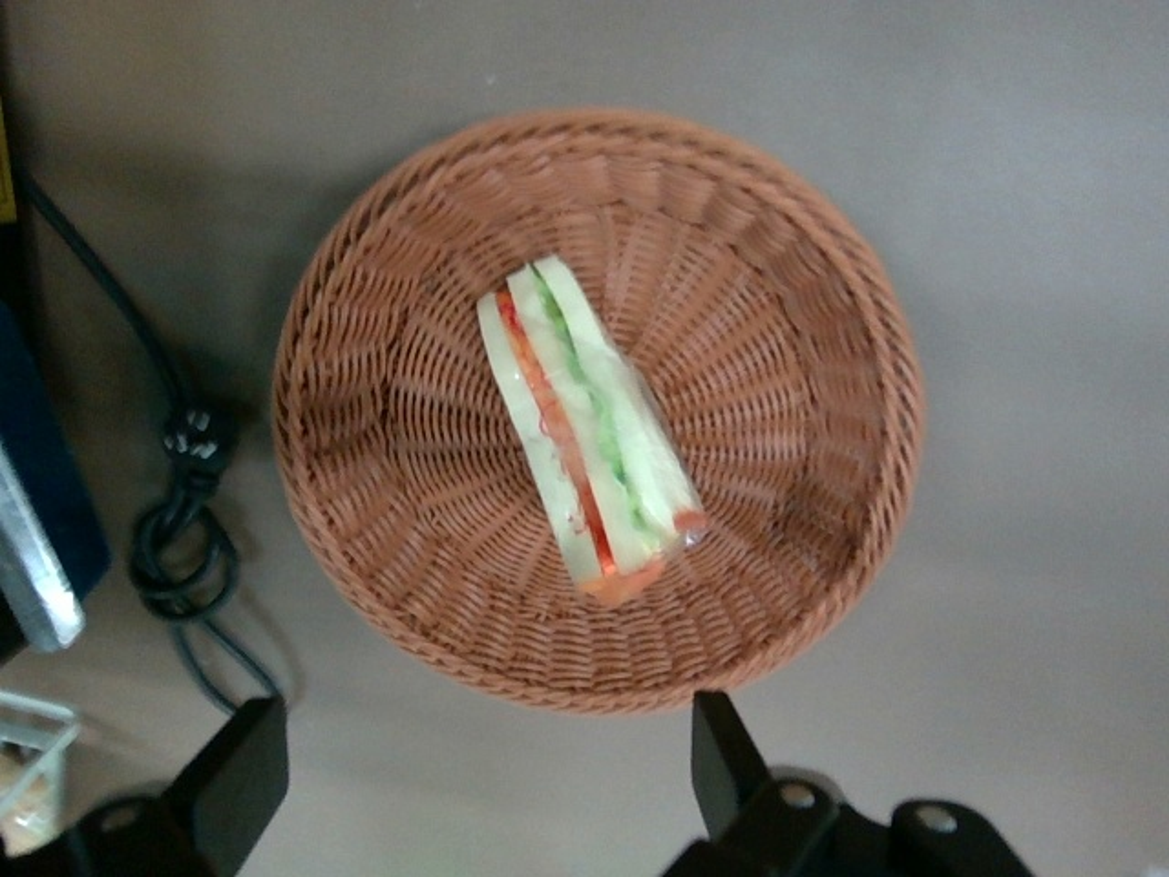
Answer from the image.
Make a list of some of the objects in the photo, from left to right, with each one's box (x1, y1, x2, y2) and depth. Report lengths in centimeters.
1. brown wicker basket: [274, 110, 922, 713]; 33.7 cm
2. wrapped sandwich: [479, 258, 707, 607]; 25.8 cm

